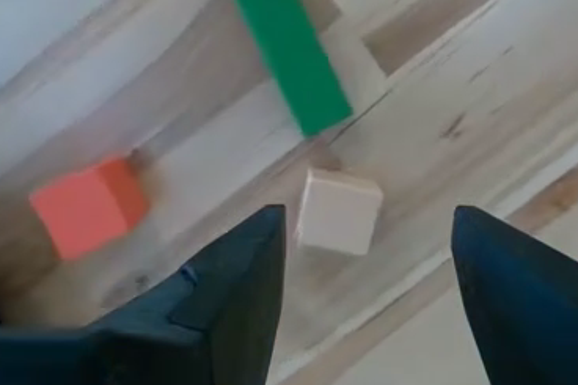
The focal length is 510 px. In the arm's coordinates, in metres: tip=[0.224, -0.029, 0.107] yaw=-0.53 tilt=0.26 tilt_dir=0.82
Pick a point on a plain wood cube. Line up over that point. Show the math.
Plain wood cube: at (340, 212)
Spot straight below the gripper: (339, 158)
Offset right in the picture: about -0.001 m
Offset up in the picture: about -0.022 m
Picture right, in the arm's axes = (cos(yaw), sin(yaw)) = (cos(-0.53), sin(-0.53)) = (0.863, -0.506)
Picture up, in the arm's axes = (-sin(yaw), cos(yaw)) = (0.506, 0.863)
Move = offset right * picture right + offset up * picture up = -0.001 * (0.863, -0.506) + (-0.022) * (0.506, 0.863) = (-0.012, -0.018) m
Goal = tip + move = (0.224, -0.029) + (-0.012, -0.018) = (0.212, -0.047) m
Length of the move = sqrt((-0.012)^2 + (-0.018)^2) = 0.022 m
Already lined up (within 0.02 m)? 0.022 >= 0.02, so no
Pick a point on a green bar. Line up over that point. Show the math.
Green bar: at (289, 44)
Spot straight below the gripper: (339, 158)
Offset right in the picture: about -0.022 m
Offset up in the picture: about 0.050 m
Picture right, in the arm's axes = (cos(yaw), sin(yaw)) = (cos(-0.53), sin(-0.53)) = (0.863, -0.506)
Picture up, in the arm's axes = (-sin(yaw), cos(yaw)) = (0.506, 0.863)
Move = offset right * picture right + offset up * picture up = -0.022 * (0.863, -0.506) + 0.050 * (0.506, 0.863) = (0.006, 0.054) m
Goal = tip + move = (0.224, -0.029) + (0.006, 0.054) = (0.230, 0.025) m
Length of the move = sqrt(0.006^2 + 0.054^2) = 0.054 m
Already lined up (within 0.02 m)? 0.054 >= 0.02, so no
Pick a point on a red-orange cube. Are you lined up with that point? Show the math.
Red-orange cube: at (88, 205)
Spot straight below the gripper: (339, 158)
Offset right in the picture: about -0.102 m
Offset up in the picture: about -0.014 m
Picture right, in the arm's axes = (cos(yaw), sin(yaw)) = (cos(-0.53), sin(-0.53)) = (0.863, -0.506)
Picture up, in the arm's axes = (-sin(yaw), cos(yaw)) = (0.506, 0.863)
Move = offset right * picture right + offset up * picture up = -0.102 * (0.863, -0.506) + (-0.014) * (0.506, 0.863) = (-0.095, 0.040) m
Goal = tip + move = (0.224, -0.029) + (-0.095, 0.040) = (0.129, 0.011) m
Length of the move = sqrt((-0.095)^2 + 0.040^2) = 0.103 m
Lined up (within 0.02 m)? 0.103 >= 0.02, so no
